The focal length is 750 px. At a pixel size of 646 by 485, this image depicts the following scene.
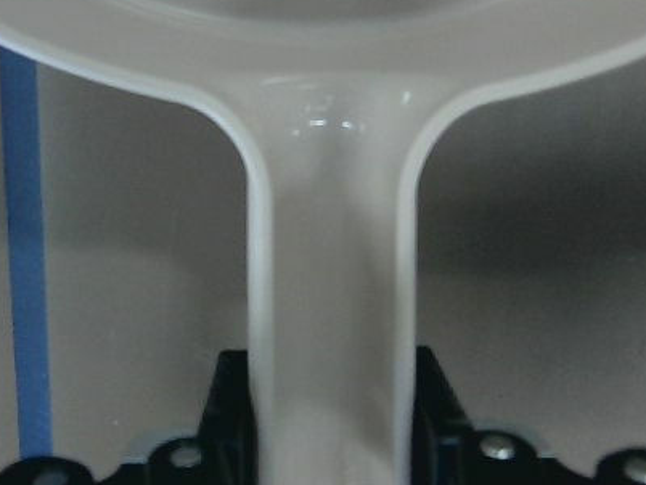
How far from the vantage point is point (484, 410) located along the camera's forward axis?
0.23 meters

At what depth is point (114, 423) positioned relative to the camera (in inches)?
8.61

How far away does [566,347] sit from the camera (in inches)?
8.71

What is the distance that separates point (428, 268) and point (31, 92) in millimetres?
116

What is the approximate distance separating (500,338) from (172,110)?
0.366 ft

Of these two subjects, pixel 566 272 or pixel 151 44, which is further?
pixel 566 272

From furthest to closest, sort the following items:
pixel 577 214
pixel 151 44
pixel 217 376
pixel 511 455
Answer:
1. pixel 577 214
2. pixel 151 44
3. pixel 217 376
4. pixel 511 455

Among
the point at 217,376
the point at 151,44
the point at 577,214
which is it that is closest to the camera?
the point at 217,376

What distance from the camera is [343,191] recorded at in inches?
6.14

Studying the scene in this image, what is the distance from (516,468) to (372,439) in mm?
52

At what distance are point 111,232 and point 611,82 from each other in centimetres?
13.8

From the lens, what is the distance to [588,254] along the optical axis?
0.21 m

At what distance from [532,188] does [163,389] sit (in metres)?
0.12

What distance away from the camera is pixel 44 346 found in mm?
210

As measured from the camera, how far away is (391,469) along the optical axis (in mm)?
151

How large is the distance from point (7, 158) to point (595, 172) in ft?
0.51

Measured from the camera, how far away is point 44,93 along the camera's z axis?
0.19m

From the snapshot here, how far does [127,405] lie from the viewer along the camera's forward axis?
0.713ft

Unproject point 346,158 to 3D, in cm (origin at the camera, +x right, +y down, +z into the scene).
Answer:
(0.5, -1.7, 15.6)

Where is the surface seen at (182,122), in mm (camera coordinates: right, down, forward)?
(-37, -31, 193)

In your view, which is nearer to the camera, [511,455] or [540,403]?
[511,455]

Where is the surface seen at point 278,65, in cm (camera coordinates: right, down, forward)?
(-1.1, -4.3, 17.8)
